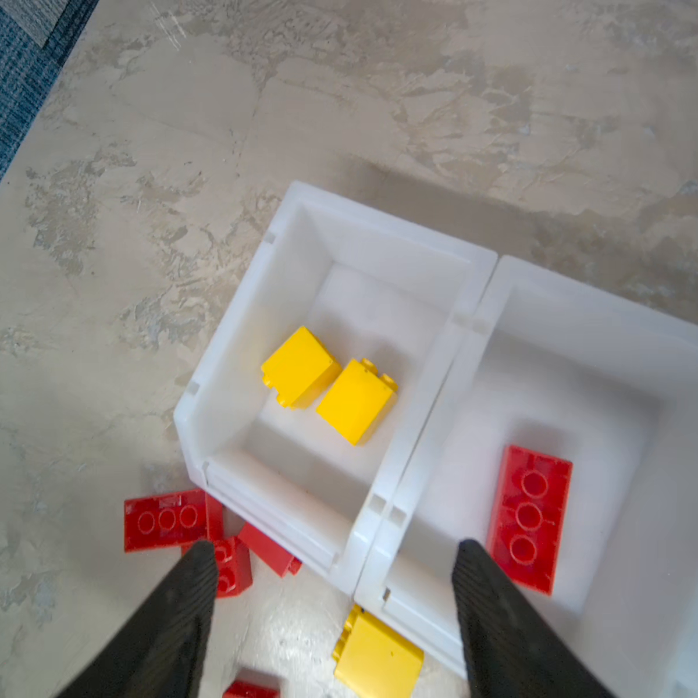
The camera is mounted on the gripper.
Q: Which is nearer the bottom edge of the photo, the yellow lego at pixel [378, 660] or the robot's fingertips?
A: the yellow lego at pixel [378, 660]
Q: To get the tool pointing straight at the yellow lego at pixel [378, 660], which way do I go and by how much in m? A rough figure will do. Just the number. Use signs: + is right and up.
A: [0.02, -0.14]
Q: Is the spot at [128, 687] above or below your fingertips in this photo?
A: below
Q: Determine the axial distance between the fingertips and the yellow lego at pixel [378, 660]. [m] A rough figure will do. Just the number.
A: 0.05
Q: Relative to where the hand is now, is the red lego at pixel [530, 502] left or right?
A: right
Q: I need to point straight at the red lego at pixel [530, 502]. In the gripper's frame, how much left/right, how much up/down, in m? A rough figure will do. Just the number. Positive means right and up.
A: [0.10, -0.08]
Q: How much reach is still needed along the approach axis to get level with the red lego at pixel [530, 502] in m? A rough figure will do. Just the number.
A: 0.09
